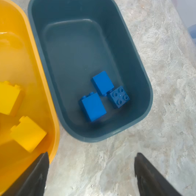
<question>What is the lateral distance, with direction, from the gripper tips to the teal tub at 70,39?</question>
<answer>Left by 42 millimeters</answer>
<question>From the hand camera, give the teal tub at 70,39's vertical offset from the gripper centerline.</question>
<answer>Up by 58 millimeters</answer>
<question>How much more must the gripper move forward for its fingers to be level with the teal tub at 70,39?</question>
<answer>220 millimeters</answer>
